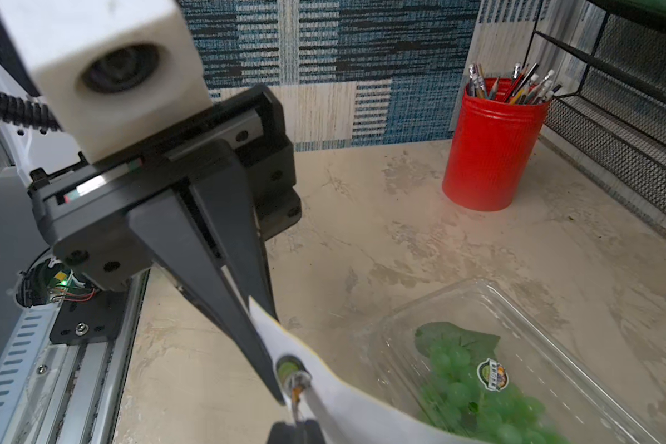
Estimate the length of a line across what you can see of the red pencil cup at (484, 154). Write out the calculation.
Physical size ≈ 15.1 cm
Opposite edges: (464, 207), (505, 103)
Apparent size = √((505 - 464)² + (207 - 103)²) = 112 px
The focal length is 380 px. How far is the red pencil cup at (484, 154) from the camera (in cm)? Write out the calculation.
Depth = focal length × physical size / apparent size = 380 × 15.1 / 112 = 51.2 cm
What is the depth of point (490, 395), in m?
0.317
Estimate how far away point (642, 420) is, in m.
0.344
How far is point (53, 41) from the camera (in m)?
0.065
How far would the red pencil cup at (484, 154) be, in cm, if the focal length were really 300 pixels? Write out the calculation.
Depth = focal length × physical size / apparent size = 300 × 15.1 / 112 = 40.4 cm
